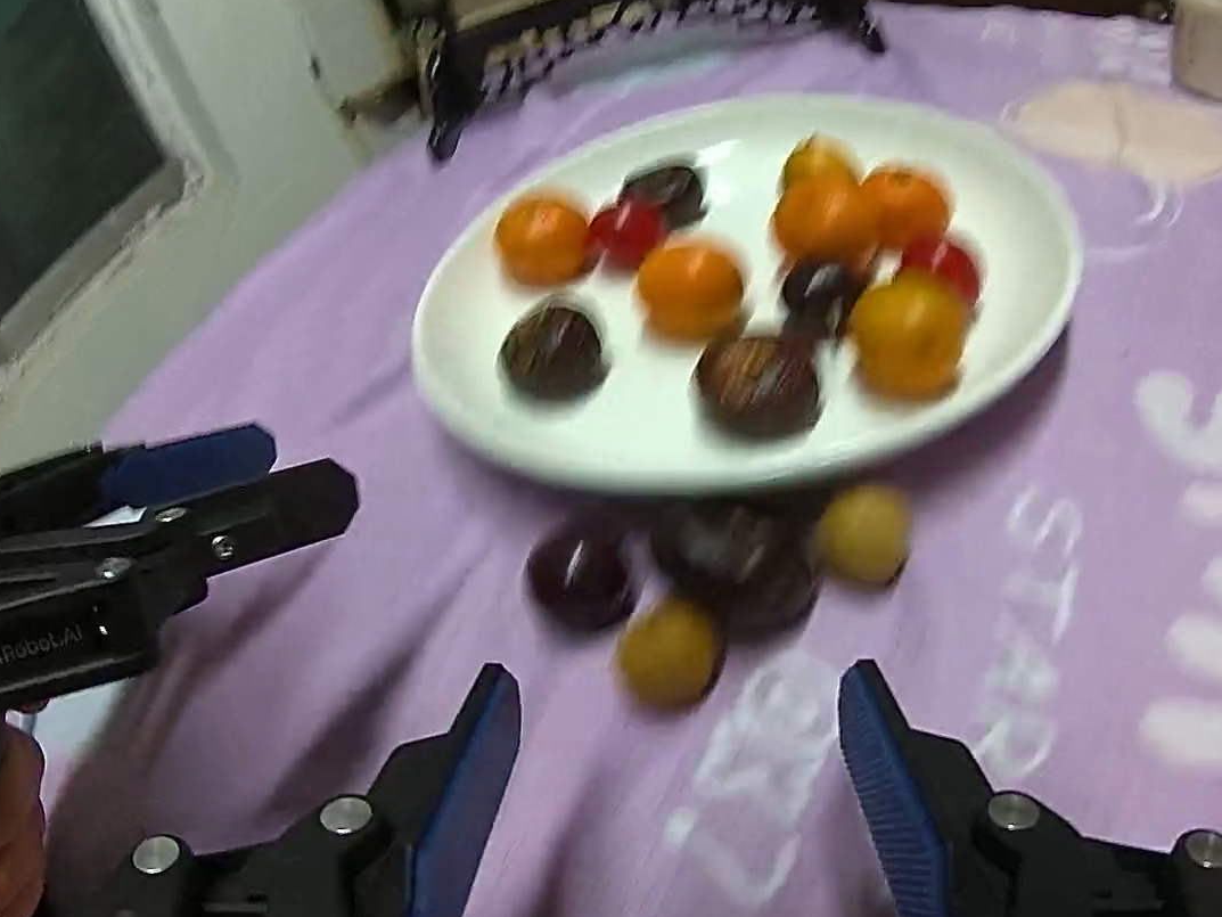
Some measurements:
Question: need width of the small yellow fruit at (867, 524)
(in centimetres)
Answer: It's about 2.4 cm across.

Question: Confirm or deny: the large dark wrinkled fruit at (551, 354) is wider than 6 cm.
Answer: nope

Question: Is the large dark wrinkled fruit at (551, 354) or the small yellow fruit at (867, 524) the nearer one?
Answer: The small yellow fruit, it seems.

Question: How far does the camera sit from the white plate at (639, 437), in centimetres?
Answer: 22.5 cm or so.

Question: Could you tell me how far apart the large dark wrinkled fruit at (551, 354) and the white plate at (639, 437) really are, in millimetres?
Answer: Straight line: 42 mm.

